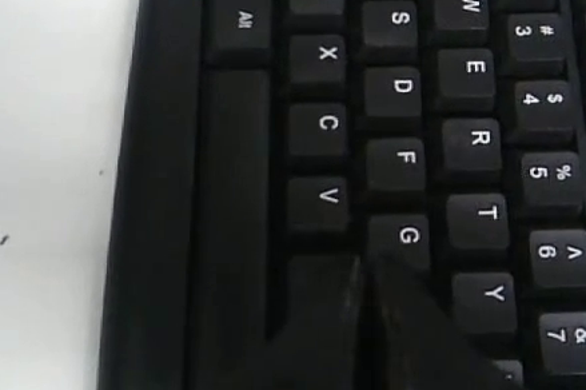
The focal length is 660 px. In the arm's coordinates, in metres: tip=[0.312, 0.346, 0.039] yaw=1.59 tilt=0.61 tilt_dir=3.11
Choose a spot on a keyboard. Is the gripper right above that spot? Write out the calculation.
Keyboard: at (406, 58)
Where the gripper would land: (358, 332)
Offset right in the image ≈ 0.012 m
Offset up in the image ≈ 0.068 m
Image right, in the arm's axes = (cos(yaw), sin(yaw)) = (cos(1.59), sin(1.59)) = (-0.019, 1.000)
Image up, in the arm's axes = (-sin(yaw), cos(yaw)) = (-1.000, -0.019)
Move = offset right × image right + offset up × image up = 0.012 × (-0.019, 1.000) + 0.068 × (-1.000, -0.019) = (-0.068, 0.011) m
New position = tip + move = (0.312, 0.346) + (-0.068, 0.011) = (0.244, 0.357) m
Length of the move = √((-0.068)² + 0.011²) = 0.069 m
Lined up (within 0.02 m)? 0.069 ≥ 0.02, so no
